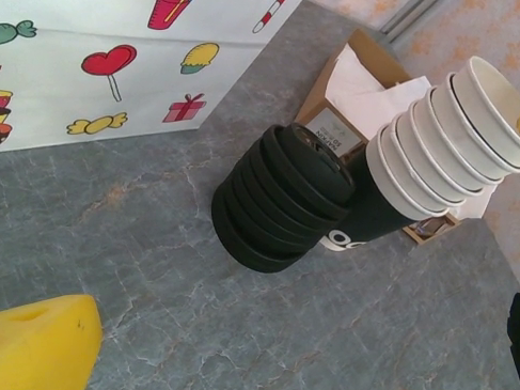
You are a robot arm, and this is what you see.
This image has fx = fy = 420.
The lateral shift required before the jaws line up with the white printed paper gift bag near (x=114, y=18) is 0.092 m left.
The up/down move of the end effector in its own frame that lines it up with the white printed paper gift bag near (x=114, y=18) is 0.045 m up.
